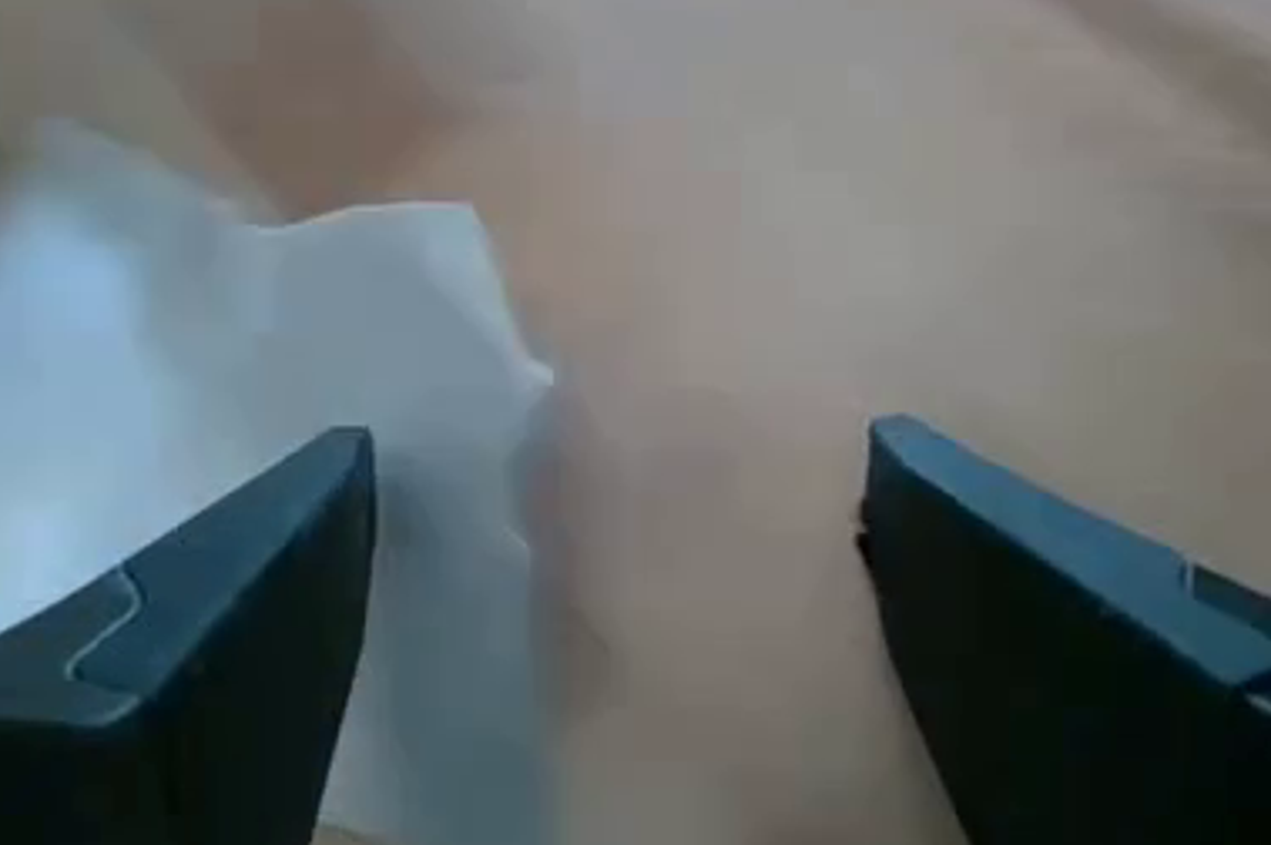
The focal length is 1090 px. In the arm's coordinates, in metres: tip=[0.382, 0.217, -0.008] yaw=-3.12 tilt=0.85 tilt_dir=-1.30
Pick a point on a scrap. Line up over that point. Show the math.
Scrap: pixel (162, 494)
Where the gripper would land: (639, 487)
Gap right in the image: about -0.057 m
Gap up in the image: about 0.002 m
Image right, in the arm's axes = (cos(yaw), sin(yaw)) = (cos(-3.12), sin(-3.12)) = (-1.000, -0.022)
Image up, in the arm's axes = (-sin(yaw), cos(yaw)) = (0.022, -1.000)
Move = gap right * image right + gap up * image up = -0.057 * (-1.000, -0.022) + 0.002 * (0.022, -1.000) = (0.057, -0.001) m
Goal = tip + move = (0.382, 0.217) + (0.057, -0.001) = (0.439, 0.216) m
Length of the move = sqrt(0.057^2 + (-0.001)^2) = 0.057 m
Lined up before the move (within 0.02 m)? 0.057 >= 0.02, so no
